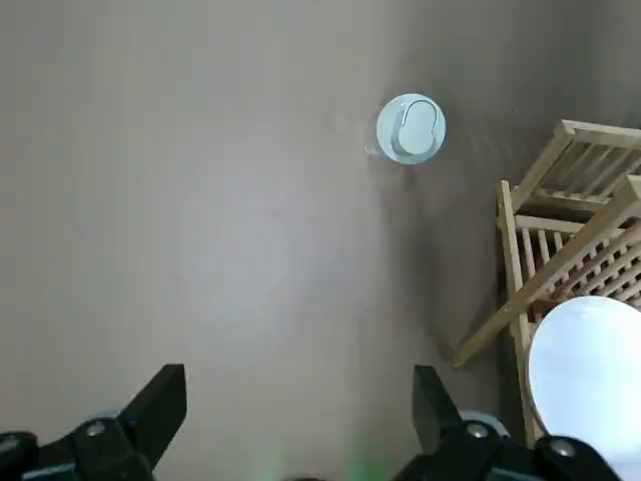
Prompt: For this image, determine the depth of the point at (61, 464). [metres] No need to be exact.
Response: 0.09 metres

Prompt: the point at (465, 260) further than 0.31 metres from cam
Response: yes

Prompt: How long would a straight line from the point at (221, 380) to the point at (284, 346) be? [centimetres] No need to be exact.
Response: 13 centimetres

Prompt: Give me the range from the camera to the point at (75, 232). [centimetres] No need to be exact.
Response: 61 centimetres

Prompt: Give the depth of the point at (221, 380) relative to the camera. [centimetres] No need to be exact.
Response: 65 centimetres

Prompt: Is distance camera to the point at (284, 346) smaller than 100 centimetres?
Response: yes

